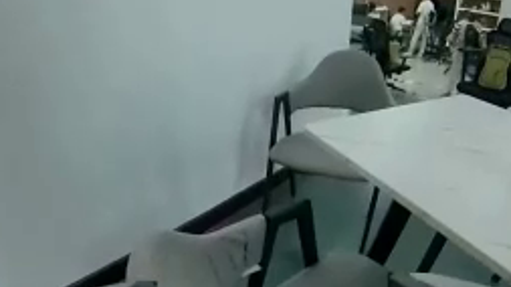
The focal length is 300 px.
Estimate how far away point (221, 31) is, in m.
1.14
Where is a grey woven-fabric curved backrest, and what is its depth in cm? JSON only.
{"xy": [348, 79], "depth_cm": 134.9}
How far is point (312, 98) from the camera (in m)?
1.38
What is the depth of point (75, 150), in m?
0.84
